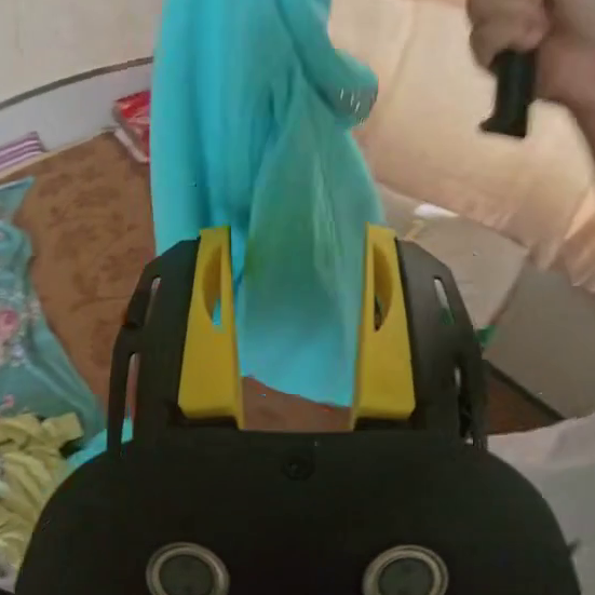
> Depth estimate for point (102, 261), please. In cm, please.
That's 89.4 centimetres.
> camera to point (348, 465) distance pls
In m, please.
I'd say 0.054 metres.
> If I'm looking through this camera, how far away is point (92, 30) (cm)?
It's roughly 88.4 centimetres from the lens.
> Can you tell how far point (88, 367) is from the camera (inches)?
It's 27.9 inches away.
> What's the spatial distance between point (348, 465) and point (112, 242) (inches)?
It comes to 44.0 inches.
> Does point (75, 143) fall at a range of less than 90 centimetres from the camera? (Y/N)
N.
